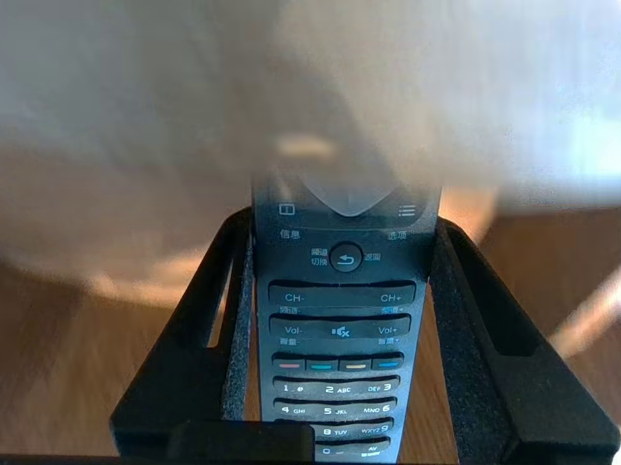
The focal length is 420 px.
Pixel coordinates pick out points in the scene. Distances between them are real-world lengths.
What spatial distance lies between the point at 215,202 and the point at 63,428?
10.4 cm

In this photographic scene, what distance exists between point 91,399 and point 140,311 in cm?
4.8

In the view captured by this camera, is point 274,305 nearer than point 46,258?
Yes

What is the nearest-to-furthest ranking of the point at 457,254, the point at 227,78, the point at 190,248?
1. the point at 457,254
2. the point at 227,78
3. the point at 190,248

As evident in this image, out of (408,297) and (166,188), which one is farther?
(166,188)

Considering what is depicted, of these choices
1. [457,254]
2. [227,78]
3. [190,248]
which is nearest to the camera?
[457,254]

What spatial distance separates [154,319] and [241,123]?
0.360ft

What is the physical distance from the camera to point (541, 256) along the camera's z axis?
0.603 feet

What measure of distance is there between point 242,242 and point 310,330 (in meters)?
0.035

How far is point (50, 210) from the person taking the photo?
0.169 m

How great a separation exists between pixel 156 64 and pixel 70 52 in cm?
2.6

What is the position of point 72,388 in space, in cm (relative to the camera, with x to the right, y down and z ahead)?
(-9.6, 6.3, 16.8)

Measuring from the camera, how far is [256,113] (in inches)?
6.19

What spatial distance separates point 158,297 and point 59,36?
0.403 ft

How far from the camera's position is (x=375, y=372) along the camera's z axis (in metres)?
0.132

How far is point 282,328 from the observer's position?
12.7 centimetres

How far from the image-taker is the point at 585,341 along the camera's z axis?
0.175m

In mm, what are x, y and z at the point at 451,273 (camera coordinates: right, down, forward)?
(35, 10, 104)

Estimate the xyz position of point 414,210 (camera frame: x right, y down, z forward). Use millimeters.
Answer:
(29, -6, 116)

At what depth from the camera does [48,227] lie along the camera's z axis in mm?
175

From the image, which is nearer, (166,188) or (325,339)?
(325,339)

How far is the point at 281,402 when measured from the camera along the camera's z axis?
137mm

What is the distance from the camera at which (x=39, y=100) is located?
14.2cm
